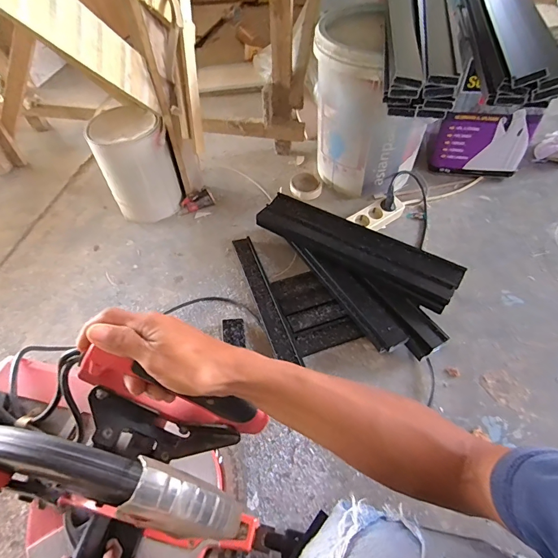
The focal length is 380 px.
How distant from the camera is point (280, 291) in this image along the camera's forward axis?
2.699 ft

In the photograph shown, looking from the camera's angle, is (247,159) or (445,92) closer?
(445,92)

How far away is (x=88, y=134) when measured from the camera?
2.743 ft

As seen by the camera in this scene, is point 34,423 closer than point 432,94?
Yes

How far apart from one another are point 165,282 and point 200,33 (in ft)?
4.610

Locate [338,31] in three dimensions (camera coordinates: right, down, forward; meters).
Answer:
(0.135, -0.562, 0.855)

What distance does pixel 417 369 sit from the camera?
71.6 centimetres

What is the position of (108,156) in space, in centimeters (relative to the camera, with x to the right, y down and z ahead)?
(-37.5, -27.0, 82.6)

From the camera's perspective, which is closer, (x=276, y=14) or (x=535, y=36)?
(x=535, y=36)

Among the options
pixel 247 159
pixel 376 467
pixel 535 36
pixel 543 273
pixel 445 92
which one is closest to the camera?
pixel 376 467

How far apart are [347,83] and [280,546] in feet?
2.791

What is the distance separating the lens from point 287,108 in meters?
1.006

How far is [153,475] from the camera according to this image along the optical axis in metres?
0.305

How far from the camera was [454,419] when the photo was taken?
2.168ft

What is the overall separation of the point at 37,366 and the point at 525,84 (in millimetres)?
820

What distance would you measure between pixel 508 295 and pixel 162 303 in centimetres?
75.2

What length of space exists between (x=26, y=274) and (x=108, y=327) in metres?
0.712

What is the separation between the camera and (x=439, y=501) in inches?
13.85

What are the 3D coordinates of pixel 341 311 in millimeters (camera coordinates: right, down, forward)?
(131, 68, 788)

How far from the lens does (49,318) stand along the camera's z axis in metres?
0.810

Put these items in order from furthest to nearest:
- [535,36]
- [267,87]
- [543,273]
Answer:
[267,87] → [543,273] → [535,36]

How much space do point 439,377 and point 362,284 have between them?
8.90 inches

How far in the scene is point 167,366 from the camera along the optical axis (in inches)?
12.14
